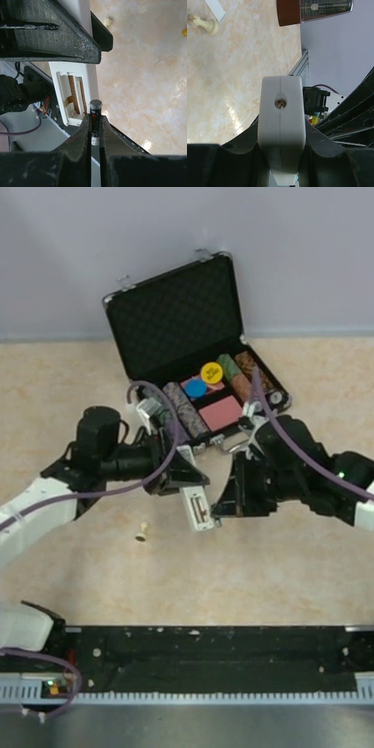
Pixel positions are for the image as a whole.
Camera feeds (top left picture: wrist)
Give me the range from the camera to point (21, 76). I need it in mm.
approx. 564 mm
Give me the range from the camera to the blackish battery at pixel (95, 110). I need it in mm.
approx. 132 mm
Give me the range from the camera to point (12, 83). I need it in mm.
approx. 417 mm
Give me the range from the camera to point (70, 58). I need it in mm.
approx. 122 mm
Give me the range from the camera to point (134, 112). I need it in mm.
approx. 330 mm
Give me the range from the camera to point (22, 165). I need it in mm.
approx. 33 mm
